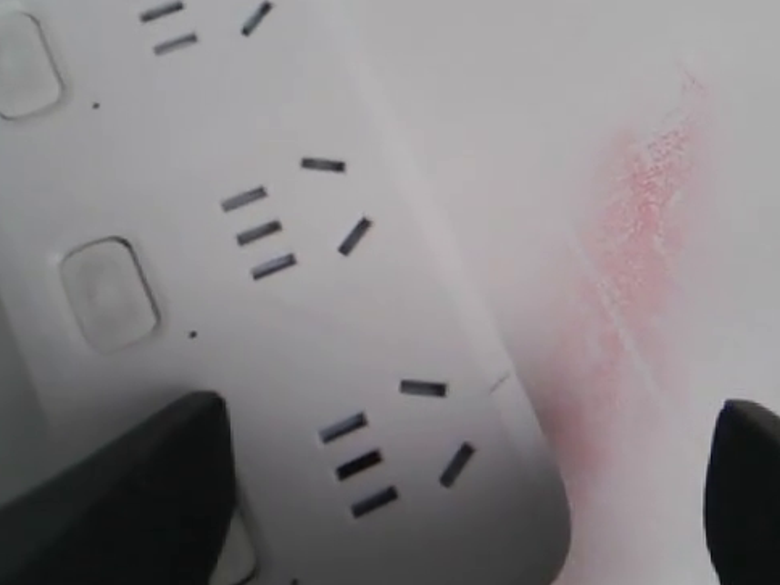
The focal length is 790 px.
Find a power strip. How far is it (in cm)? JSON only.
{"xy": [199, 213], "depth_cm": 13.1}
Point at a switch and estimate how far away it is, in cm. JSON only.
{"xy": [102, 277], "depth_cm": 12.8}
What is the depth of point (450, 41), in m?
0.165
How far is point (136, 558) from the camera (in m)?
0.091
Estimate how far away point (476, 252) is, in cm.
15.8
